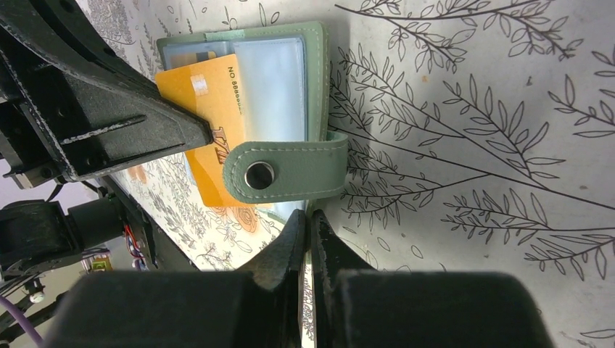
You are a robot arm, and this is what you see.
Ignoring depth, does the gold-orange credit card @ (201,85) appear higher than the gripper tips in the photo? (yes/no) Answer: Yes
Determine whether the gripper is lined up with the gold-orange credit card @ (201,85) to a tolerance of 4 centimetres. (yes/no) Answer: No
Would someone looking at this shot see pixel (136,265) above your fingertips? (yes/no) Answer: No
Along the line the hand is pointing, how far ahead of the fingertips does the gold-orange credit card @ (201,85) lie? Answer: Approximately 6.5 centimetres
